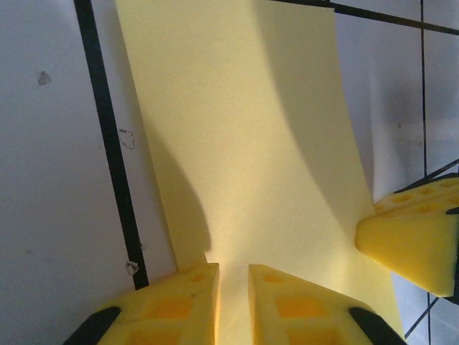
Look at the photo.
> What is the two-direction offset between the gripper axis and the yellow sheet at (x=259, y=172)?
right 10 mm / up 27 mm
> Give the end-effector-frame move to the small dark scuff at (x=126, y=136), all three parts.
left 29 mm / up 48 mm / forward 3 mm
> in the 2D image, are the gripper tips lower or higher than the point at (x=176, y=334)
higher
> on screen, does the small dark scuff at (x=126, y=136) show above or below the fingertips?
above
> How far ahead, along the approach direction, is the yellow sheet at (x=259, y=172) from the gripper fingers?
25 mm
